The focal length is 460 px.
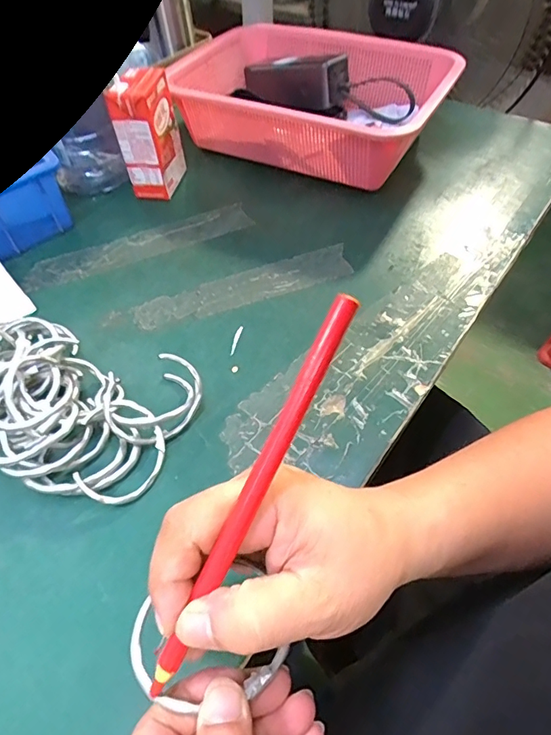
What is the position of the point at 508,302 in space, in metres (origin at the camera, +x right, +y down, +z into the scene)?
(0.685, -0.192, 1.368)

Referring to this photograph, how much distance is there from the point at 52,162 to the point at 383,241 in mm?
320

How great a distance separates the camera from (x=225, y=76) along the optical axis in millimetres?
596

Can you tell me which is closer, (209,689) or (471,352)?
(209,689)

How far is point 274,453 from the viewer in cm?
16.8

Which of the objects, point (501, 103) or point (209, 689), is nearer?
point (209, 689)

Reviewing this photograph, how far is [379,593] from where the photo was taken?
0.181 metres

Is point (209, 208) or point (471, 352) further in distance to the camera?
point (471, 352)

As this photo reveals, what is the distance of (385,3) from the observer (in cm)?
61.3

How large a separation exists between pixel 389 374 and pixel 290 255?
159mm

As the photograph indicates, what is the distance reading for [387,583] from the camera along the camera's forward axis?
0.602ft

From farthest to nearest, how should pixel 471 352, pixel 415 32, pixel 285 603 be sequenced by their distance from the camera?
pixel 471 352
pixel 415 32
pixel 285 603

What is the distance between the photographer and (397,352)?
0.367m

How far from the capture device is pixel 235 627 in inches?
6.22

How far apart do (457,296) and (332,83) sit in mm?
312

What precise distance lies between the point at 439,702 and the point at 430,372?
0.214m

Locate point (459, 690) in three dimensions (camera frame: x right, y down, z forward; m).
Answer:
(0.078, 0.137, 0.197)

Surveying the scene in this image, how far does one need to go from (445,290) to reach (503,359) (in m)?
0.980

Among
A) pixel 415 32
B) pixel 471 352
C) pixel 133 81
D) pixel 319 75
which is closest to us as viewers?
pixel 133 81

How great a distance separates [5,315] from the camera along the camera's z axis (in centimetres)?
39.4

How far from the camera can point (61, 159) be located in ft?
1.621

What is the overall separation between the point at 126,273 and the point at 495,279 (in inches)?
13.31

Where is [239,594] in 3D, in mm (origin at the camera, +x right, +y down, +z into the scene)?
(-13, 81, 166)
